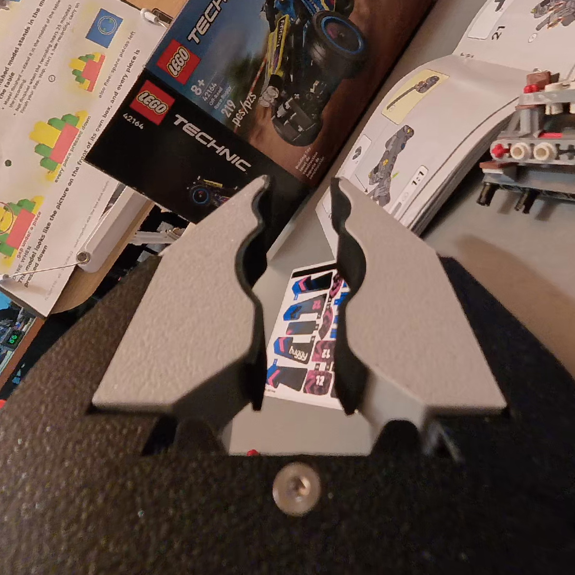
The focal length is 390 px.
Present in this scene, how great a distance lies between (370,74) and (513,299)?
0.696 ft

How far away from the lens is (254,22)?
227 millimetres

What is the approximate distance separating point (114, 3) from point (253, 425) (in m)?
0.372

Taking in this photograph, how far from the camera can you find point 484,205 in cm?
14.6

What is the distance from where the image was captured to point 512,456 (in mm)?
61

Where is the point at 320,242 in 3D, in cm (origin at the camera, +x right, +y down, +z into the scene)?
(2.2, -3.1, 24.8)

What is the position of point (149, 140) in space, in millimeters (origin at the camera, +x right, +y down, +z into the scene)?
(-88, -95, 238)

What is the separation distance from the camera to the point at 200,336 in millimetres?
79

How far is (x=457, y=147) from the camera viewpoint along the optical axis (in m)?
0.160

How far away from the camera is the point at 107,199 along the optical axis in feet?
1.123

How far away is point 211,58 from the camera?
0.228 metres

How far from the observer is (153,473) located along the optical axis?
0.188 ft

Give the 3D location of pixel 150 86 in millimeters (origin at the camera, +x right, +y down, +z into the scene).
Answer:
(-85, -125, 224)

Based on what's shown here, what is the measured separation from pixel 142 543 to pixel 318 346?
6.24 inches

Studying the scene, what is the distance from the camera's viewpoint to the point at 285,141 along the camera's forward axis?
0.865 feet
